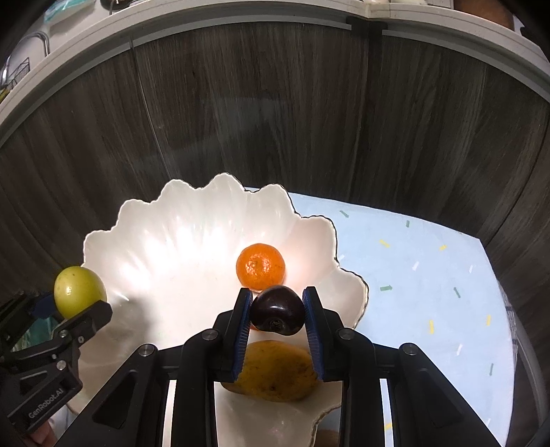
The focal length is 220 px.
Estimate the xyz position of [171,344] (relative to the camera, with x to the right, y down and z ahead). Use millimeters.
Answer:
(-99, 114, 166)

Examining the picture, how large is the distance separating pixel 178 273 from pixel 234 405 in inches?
6.08

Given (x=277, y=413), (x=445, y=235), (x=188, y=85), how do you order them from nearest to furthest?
(x=277, y=413)
(x=445, y=235)
(x=188, y=85)

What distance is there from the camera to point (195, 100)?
0.303 meters

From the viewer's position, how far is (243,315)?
89 mm

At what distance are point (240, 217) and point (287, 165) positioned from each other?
0.916 feet

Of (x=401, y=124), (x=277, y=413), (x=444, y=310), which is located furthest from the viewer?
(x=401, y=124)

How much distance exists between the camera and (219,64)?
0.903 ft

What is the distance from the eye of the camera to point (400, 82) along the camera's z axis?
30.1cm

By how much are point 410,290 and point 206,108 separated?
0.399 m

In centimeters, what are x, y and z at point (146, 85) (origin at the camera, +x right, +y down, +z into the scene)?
(-20.2, -22.3, 24.7)

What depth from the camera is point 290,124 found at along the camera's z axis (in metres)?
0.407

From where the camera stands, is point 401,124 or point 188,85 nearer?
point 188,85

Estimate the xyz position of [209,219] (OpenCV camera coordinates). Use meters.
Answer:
(-0.073, -0.005, 0.236)

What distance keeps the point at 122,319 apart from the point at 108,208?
0.281m

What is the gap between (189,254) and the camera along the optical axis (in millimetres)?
235

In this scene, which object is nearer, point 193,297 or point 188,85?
point 193,297

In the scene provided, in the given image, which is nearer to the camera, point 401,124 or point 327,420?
point 327,420

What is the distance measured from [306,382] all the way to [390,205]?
1.514ft

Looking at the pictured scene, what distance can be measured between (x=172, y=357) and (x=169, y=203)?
0.659ft

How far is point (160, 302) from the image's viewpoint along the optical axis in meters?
0.198

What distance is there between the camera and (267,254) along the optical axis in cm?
18.8

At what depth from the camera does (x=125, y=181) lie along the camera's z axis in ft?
1.098
